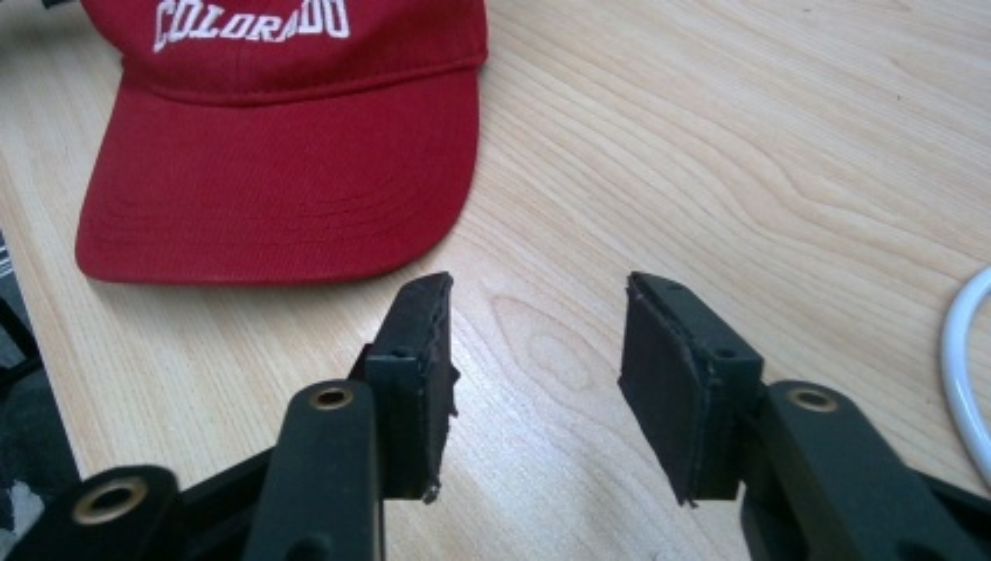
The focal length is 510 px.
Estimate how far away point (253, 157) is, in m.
0.193
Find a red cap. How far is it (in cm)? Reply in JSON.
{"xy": [283, 169], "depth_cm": 19.1}
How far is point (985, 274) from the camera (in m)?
0.162
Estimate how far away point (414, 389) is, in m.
0.072
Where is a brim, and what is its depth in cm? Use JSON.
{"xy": [307, 192], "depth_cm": 18.7}
